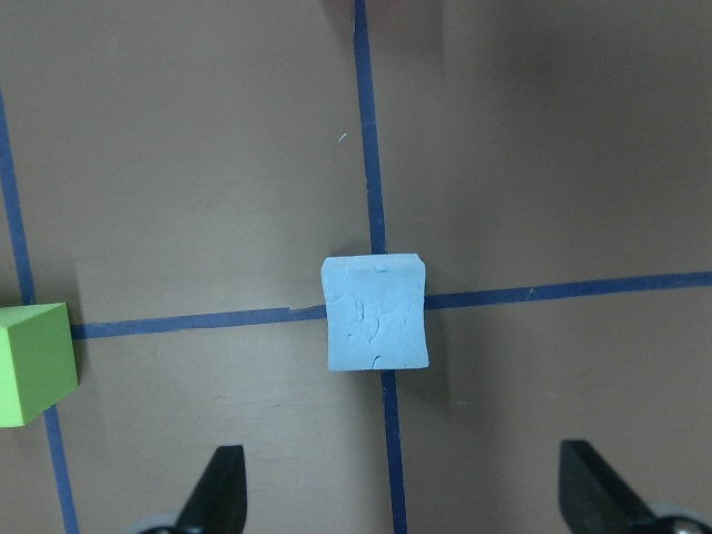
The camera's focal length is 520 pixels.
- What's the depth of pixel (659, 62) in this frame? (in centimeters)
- 33 cm
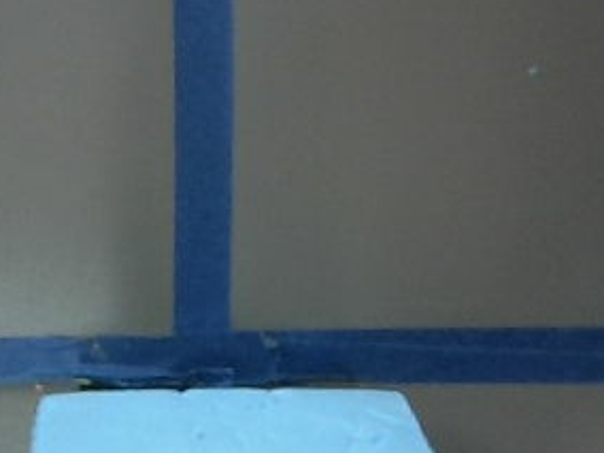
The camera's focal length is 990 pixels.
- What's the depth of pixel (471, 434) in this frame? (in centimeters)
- 18 cm
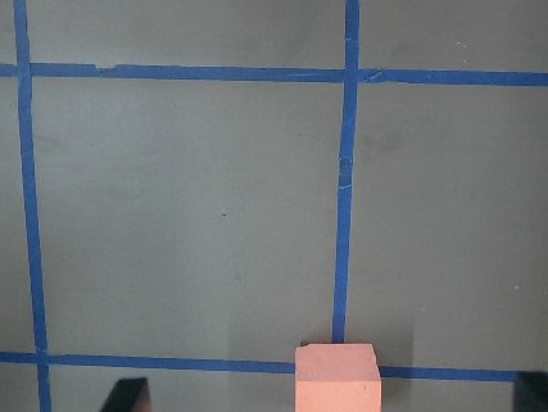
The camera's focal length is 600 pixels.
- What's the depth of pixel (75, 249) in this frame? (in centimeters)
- 48 cm
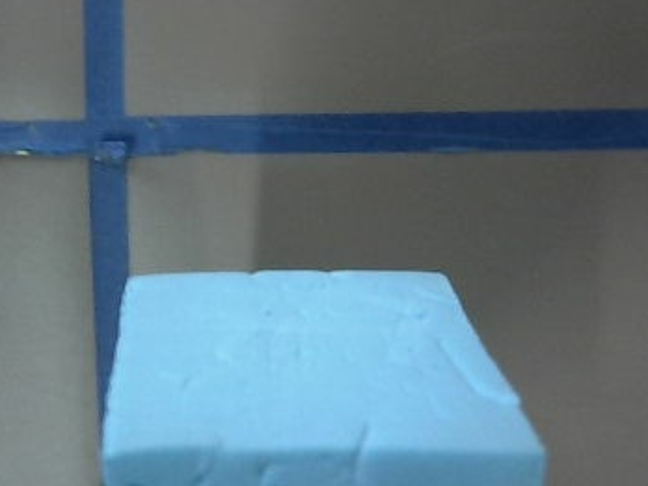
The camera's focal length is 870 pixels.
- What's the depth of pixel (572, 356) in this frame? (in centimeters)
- 23 cm
